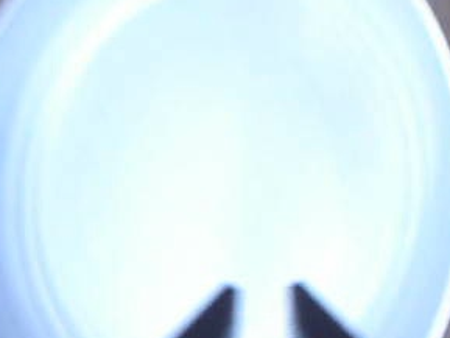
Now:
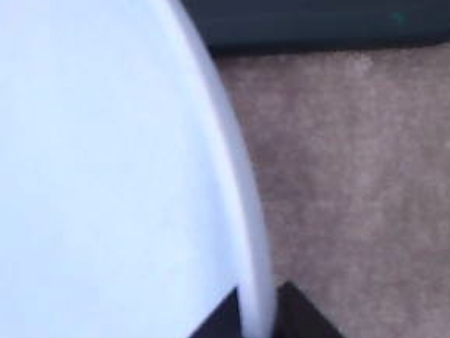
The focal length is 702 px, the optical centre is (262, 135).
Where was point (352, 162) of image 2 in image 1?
out of view
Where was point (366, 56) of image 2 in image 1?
out of view
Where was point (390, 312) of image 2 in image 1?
out of view
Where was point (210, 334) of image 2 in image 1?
on the gripper
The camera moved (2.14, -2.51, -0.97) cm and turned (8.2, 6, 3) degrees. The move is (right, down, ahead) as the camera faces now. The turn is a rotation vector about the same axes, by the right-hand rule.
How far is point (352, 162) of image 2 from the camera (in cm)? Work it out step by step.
Match in image 1: out of view, so can't triangulate
Estimated depth: about 22.4 cm
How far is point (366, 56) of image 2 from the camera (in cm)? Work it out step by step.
Match in image 1: out of view, so can't triangulate
Estimated depth: about 23.0 cm
